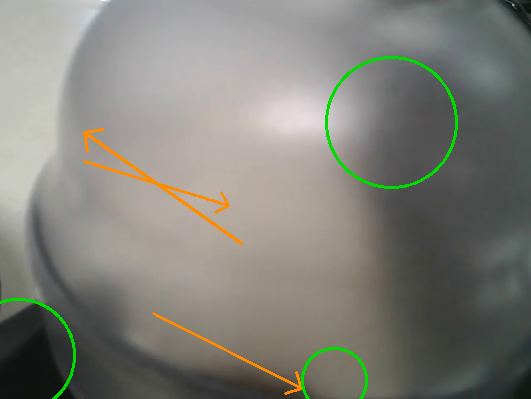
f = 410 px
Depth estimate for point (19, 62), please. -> Around 42.9 cm.
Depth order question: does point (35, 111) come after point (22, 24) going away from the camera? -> Nope.
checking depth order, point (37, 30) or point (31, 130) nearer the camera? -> Point (31, 130).
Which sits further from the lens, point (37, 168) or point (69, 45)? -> Point (69, 45).
